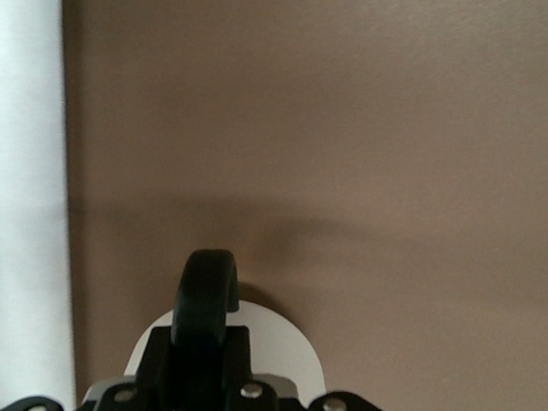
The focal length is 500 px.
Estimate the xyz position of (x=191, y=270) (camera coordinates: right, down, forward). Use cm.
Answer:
(-2.6, 2.0, 15.6)

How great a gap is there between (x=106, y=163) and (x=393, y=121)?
4.57 inches

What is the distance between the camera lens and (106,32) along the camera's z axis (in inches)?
7.02

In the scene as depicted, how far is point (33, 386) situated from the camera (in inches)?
9.87

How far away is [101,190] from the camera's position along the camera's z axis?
20.5cm

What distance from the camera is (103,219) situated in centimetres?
21.1

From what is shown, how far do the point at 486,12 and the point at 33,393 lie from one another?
0.27m

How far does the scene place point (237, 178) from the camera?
201 mm

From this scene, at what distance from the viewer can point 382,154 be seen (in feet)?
0.64

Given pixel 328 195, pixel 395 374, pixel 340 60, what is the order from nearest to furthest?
pixel 340 60 < pixel 328 195 < pixel 395 374

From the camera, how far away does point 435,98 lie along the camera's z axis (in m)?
0.18

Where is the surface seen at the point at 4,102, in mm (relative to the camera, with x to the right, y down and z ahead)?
(-110, -42, 190)

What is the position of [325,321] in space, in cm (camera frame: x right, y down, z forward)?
(2.3, 5.1, 22.7)

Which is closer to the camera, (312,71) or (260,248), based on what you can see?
(312,71)

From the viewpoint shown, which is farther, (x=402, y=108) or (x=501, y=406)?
(x=501, y=406)

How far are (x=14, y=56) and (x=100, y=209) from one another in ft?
0.23

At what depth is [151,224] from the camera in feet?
0.69

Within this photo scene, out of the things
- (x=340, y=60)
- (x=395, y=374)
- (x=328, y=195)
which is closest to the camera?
(x=340, y=60)

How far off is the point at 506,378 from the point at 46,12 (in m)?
0.25

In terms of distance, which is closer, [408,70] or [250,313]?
[408,70]

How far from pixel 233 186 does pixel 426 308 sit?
0.325 ft

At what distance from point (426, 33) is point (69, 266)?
0.18 meters

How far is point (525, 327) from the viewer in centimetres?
22.4
